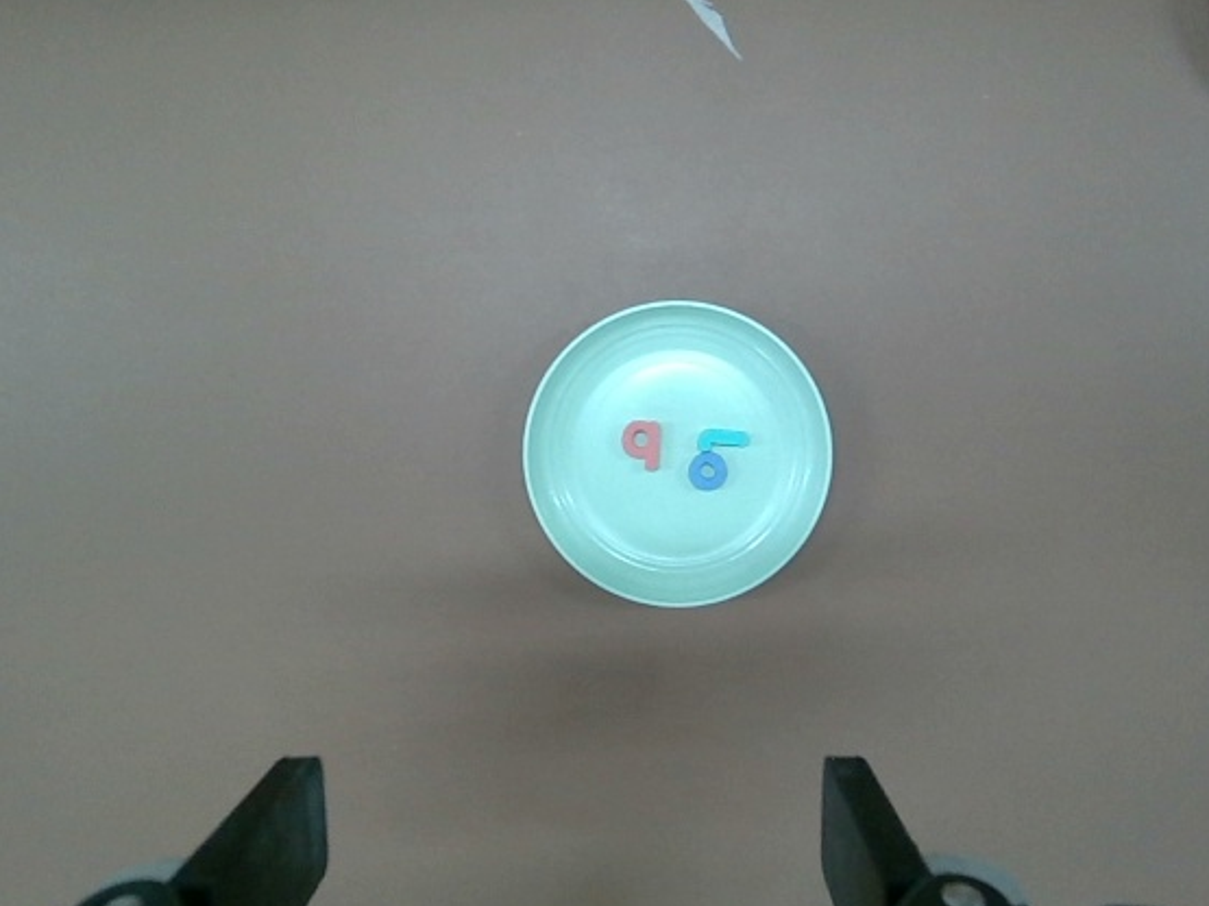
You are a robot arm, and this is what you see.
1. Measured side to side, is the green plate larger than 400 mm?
no
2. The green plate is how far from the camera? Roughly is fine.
approx. 558 mm
